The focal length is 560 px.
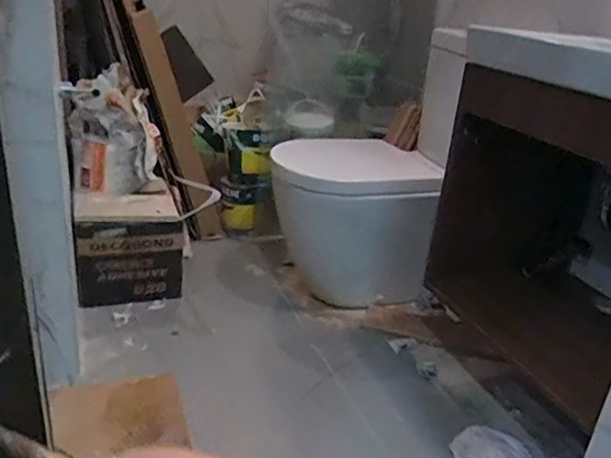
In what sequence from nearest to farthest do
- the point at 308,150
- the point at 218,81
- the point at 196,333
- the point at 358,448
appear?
the point at 358,448
the point at 196,333
the point at 308,150
the point at 218,81

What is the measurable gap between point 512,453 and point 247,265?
91.1 centimetres

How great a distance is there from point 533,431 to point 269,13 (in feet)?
5.799

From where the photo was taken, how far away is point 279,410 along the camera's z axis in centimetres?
128.1

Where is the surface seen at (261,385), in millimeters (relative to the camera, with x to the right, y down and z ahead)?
(-107, 380, 1357)

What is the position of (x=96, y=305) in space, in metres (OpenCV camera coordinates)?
(-0.551, 0.202, 1.496)

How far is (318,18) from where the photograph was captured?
226.8 cm

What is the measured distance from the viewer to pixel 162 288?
5.134 ft

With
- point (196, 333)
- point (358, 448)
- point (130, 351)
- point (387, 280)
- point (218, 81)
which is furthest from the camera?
point (218, 81)

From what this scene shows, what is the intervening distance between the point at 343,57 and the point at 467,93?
876mm

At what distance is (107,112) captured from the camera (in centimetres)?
146.1

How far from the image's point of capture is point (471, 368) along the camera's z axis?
1557 millimetres

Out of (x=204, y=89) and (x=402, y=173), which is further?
(x=204, y=89)

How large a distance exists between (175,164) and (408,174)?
0.750m

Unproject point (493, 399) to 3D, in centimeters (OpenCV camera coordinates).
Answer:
(46.1, 41.9, 134.7)

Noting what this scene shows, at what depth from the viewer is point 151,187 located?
5.412 feet

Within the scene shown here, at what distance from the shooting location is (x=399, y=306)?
5.522ft

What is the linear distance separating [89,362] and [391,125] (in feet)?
3.973

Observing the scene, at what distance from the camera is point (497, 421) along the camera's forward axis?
129.1cm

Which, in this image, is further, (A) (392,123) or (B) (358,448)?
(A) (392,123)

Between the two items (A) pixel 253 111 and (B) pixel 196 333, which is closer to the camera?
(B) pixel 196 333

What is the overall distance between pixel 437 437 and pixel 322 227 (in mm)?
633

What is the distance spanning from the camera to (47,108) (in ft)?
3.372
